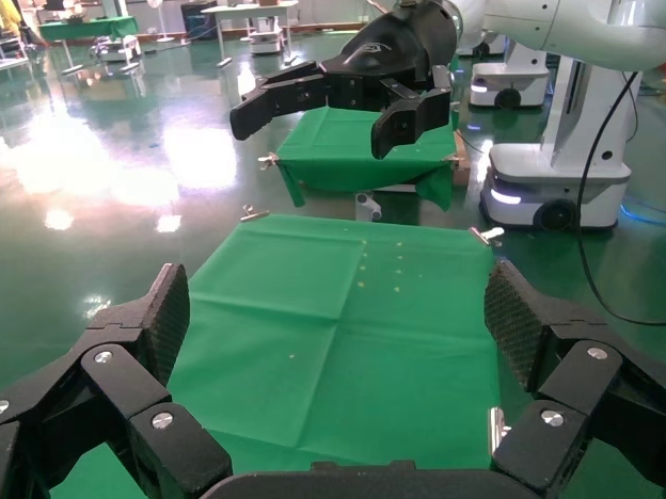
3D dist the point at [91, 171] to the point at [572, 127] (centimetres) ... 316
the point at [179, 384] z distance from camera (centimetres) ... 76
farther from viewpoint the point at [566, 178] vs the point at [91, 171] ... point at [91, 171]
